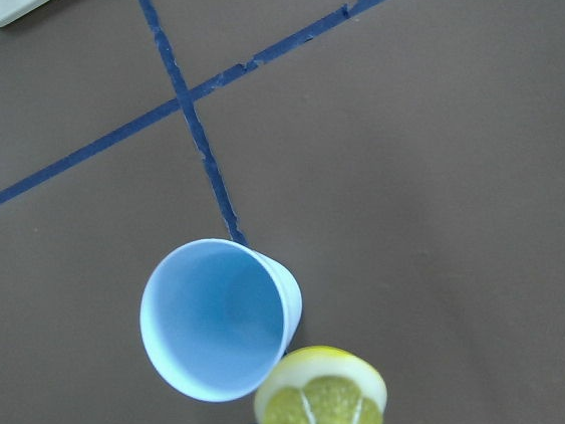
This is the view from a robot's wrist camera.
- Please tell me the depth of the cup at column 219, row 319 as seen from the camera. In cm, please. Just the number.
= 30.0
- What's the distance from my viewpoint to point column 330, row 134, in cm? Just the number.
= 30.5
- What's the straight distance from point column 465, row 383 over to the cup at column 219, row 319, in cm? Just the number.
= 15.2
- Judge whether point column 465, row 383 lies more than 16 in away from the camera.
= Nope.
